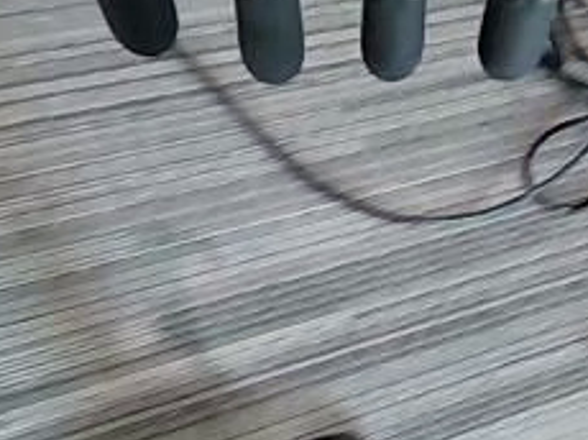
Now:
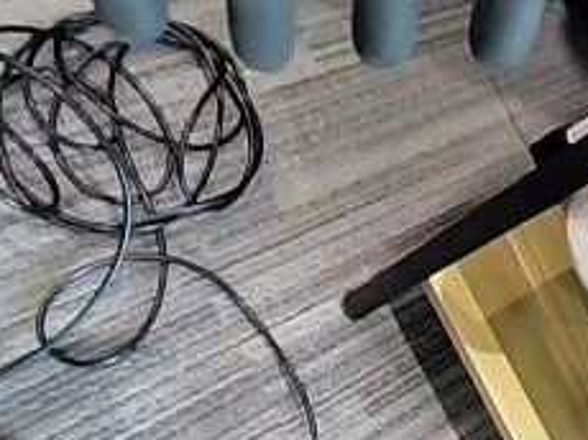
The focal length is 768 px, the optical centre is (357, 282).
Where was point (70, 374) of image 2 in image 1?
[541, 215]
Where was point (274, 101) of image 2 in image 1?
out of view
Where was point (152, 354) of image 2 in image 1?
out of view
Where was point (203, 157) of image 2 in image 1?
out of view
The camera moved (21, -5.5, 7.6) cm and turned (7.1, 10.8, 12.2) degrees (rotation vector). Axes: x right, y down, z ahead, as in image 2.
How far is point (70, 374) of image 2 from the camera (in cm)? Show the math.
In image 1: (541, 215)
Lens distortion: small
With the camera's turn undone = (541, 215) rotated by (-7.1, -10.8, -12.2) degrees = (386, 289)
Disparity in x = 386 - 70 = 316 px
Pixels from centre = 386 - 357 = 29 px
Depth = (focal length * move right - pixels from centre * move ahead) / disparity = (768 * 21 - 29 * 7.6) / 316 = (16128 - 220.4) / 316 = 15907.6 / 316 = 50.3 cm
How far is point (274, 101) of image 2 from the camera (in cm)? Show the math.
In image 1: out of view, so can't triangulate
Depth by eye ≈ 62.8 cm
